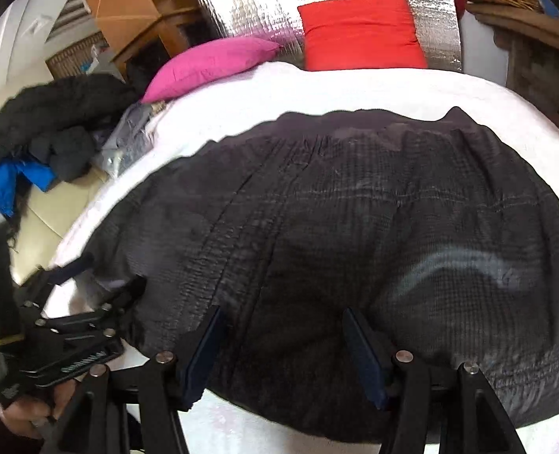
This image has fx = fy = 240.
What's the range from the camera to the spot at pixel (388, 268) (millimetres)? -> 114 mm
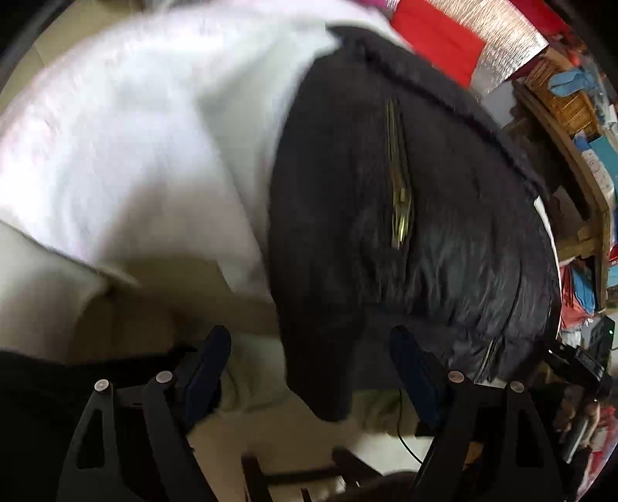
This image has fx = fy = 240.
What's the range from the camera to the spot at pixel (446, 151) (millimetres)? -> 160 mm
